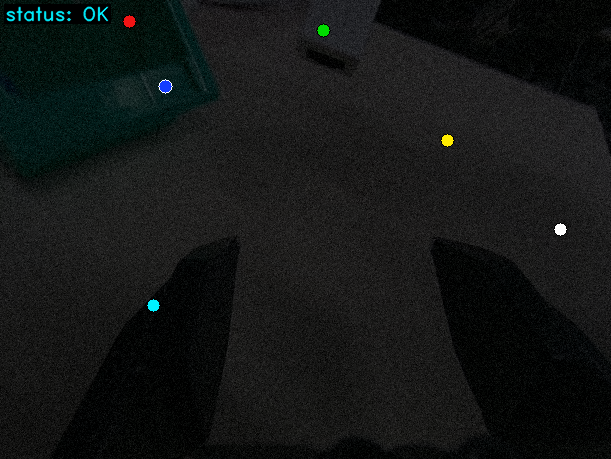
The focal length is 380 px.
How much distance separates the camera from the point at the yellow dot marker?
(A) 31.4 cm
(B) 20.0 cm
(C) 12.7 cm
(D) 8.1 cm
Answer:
(A) 31.4 cm
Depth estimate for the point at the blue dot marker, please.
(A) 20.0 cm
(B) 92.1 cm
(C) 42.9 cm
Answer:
(A) 20.0 cm
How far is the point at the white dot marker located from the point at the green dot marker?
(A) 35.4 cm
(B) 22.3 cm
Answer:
(B) 22.3 cm
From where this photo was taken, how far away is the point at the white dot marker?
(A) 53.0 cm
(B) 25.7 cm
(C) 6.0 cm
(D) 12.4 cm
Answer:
(B) 25.7 cm
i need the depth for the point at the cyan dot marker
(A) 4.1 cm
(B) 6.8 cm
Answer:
(B) 6.8 cm
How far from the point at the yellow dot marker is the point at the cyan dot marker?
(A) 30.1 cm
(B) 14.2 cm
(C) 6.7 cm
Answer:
(A) 30.1 cm
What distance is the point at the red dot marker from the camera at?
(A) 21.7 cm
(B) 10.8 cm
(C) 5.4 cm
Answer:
(A) 21.7 cm
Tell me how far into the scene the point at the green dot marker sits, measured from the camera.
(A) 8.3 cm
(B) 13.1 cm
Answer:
(B) 13.1 cm
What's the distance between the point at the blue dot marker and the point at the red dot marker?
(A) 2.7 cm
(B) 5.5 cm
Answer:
(B) 5.5 cm
